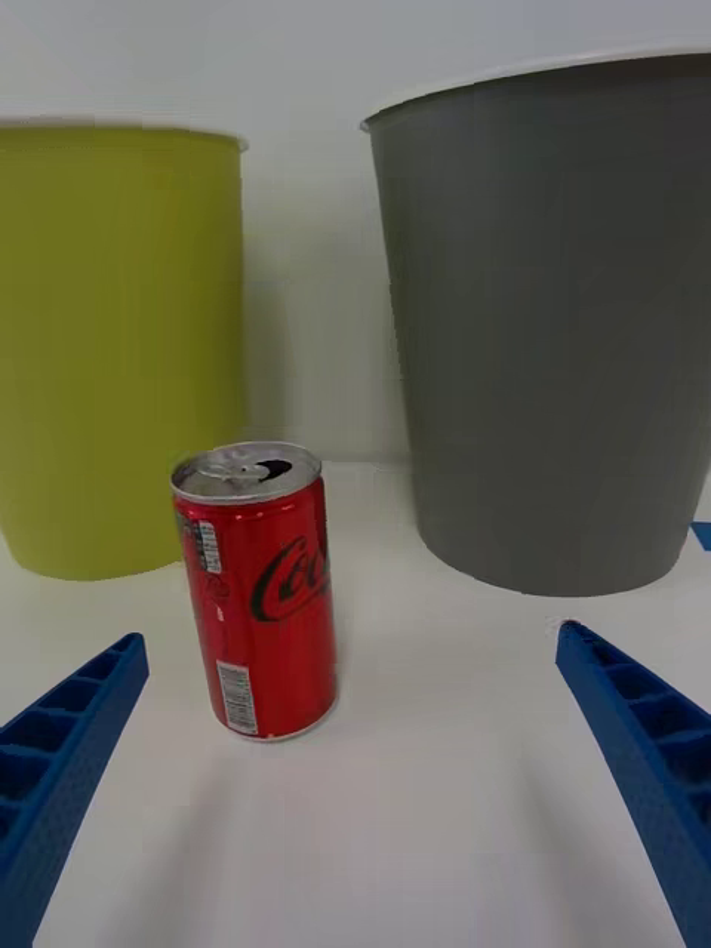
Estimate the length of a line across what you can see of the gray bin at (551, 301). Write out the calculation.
Physical size ≈ 23.0 cm
Opposite edges: (536, 73), (602, 593)
Size in pixels = √((602 - 536)² + (593 - 73)²) = 524 px
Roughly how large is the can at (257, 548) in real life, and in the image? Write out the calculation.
Physical size ≈ 11.3 cm
Opposite edges: (240, 443), (289, 735)
Size in pixels = √((289 - 240)² + (735 - 443)²) = 296 px
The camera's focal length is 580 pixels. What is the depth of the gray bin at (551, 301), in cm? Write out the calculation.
Distance from the camera = focal length × physical size / size in pixels = 580 × 23.0 / 524 = 25.5 cm
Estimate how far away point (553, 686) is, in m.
0.241
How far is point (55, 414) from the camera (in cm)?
29.2
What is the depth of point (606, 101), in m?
0.194
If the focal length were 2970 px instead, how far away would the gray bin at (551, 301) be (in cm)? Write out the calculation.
Distance from the camera = focal length × physical size / size in pixels = 2970 × 23.0 / 524 = 130.4 cm
